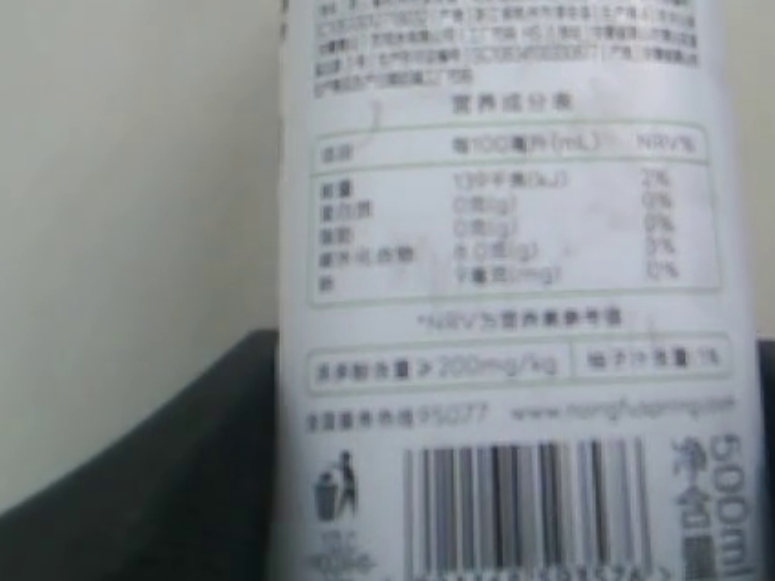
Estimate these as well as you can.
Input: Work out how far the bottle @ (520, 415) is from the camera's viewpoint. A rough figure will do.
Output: Roughly 10 centimetres.
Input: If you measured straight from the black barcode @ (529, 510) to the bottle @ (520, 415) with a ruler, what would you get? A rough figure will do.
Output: Roughly 1 centimetre.
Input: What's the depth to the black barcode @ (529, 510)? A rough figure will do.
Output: Roughly 10 centimetres.
